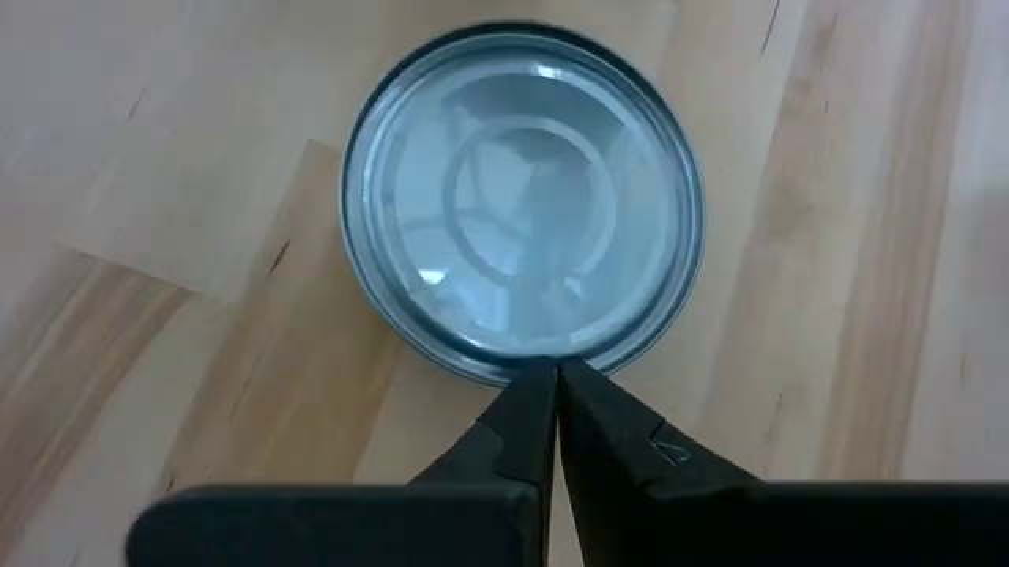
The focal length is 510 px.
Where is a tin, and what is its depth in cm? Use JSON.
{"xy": [524, 199], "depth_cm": 11.5}
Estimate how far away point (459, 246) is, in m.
0.111
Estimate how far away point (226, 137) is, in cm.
13.1
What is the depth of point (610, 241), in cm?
11.7
